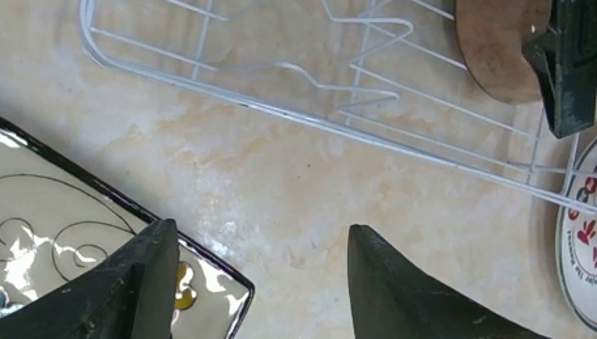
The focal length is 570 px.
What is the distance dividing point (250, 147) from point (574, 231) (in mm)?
340

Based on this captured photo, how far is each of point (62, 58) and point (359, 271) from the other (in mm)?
242

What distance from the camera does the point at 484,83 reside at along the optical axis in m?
0.42

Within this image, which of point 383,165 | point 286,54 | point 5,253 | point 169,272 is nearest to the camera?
point 169,272

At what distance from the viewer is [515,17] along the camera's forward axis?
1.251ft

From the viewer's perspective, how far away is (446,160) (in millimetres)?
433

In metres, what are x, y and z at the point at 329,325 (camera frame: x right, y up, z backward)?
(0.022, -0.112, -0.410)

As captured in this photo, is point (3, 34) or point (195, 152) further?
point (195, 152)

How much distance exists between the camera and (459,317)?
0.09 meters

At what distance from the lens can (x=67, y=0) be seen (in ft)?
0.99

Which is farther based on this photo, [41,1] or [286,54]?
[286,54]

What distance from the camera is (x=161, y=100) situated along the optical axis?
335 millimetres

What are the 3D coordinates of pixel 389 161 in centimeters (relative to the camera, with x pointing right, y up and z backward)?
(6.7, 0.6, -42.7)

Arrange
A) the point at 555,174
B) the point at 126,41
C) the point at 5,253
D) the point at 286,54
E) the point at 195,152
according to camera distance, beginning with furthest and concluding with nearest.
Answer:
the point at 555,174 → the point at 286,54 → the point at 195,152 → the point at 126,41 → the point at 5,253

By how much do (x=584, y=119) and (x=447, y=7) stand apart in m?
0.17

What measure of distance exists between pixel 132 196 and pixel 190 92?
0.238 feet

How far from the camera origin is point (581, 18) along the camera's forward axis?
261mm

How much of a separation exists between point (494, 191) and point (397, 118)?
0.12m

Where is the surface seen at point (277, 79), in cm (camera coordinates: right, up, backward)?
(-1.5, 6.0, -37.3)

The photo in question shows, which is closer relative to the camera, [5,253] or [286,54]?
[5,253]

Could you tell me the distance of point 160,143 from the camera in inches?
13.22

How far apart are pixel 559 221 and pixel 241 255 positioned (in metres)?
0.29

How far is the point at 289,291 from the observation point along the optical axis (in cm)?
39.0
